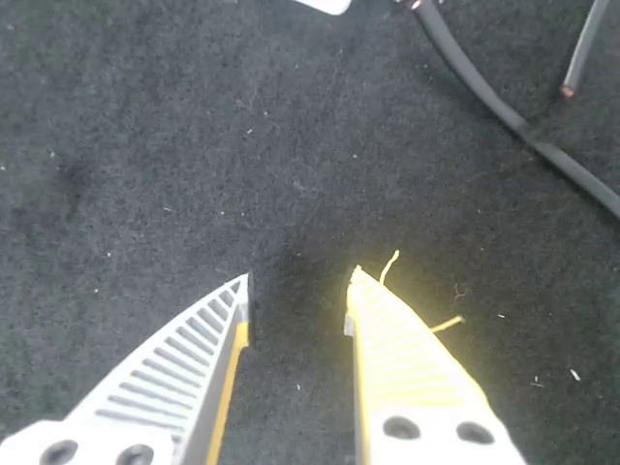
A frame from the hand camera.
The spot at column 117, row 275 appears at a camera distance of 138 millimetres.
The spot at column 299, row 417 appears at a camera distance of 147 millimetres.
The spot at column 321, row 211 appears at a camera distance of 136 millimetres.
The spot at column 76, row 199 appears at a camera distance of 135 millimetres.
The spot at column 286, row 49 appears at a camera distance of 129 millimetres.
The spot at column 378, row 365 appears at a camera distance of 88 millimetres.
